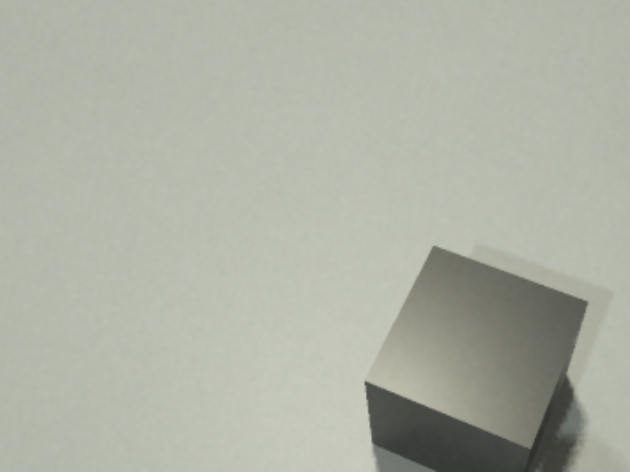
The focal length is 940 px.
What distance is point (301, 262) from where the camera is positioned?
21.9 centimetres

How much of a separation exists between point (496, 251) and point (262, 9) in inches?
4.02

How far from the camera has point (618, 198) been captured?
221mm

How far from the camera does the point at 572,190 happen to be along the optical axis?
0.223 metres

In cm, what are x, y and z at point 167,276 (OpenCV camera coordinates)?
(-3.4, 0.9, 22.1)

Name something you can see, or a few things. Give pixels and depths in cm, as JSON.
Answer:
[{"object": "cube", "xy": [473, 372], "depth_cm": 16.6}]

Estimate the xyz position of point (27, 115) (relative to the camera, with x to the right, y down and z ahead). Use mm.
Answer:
(-75, -32, 253)

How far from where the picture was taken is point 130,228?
0.752ft

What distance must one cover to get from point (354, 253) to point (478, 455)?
6.4cm

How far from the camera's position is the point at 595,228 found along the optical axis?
0.711 feet

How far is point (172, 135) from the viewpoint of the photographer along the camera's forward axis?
244 mm

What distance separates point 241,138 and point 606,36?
0.335 ft

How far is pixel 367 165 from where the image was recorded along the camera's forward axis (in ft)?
0.765

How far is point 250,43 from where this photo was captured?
26.0cm
